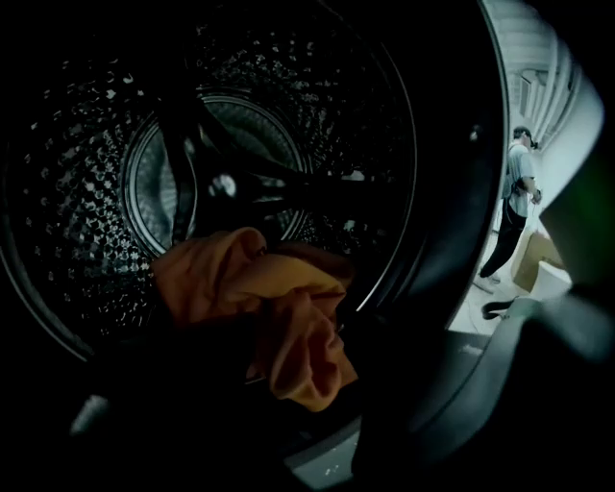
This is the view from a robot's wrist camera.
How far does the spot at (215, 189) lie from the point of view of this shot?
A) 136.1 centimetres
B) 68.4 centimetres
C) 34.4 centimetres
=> C
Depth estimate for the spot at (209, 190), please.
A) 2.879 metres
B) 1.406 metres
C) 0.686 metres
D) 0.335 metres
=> D
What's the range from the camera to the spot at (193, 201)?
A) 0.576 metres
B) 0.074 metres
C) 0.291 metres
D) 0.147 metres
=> C
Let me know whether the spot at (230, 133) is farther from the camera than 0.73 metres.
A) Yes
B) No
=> B
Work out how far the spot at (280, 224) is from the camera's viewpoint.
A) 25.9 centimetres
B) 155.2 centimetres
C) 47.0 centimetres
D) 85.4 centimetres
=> C
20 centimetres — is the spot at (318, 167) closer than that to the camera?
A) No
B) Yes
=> A
